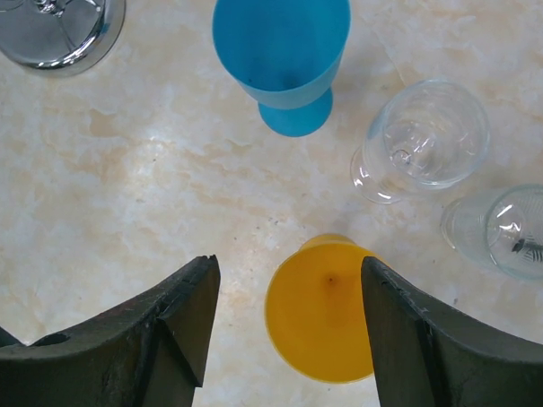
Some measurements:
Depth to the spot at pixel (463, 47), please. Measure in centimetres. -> 37.3 centimetres.
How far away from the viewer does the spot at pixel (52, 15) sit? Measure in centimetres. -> 41.0 centimetres.
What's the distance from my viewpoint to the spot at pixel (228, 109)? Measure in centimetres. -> 40.3 centimetres.
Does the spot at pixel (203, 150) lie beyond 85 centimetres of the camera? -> No.
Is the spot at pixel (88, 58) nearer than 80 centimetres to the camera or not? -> Yes.
